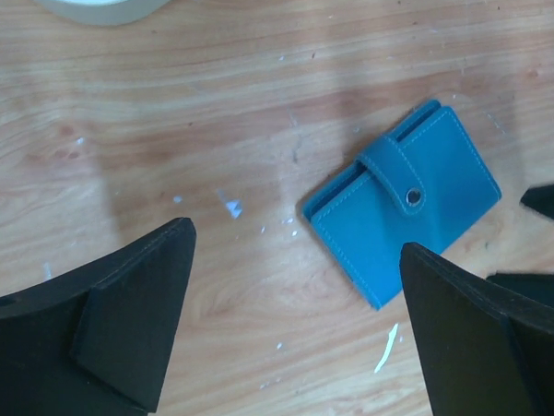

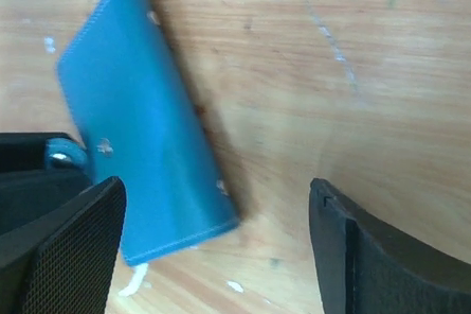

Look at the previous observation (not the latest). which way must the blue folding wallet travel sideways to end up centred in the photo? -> left
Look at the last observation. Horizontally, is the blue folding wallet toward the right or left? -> left
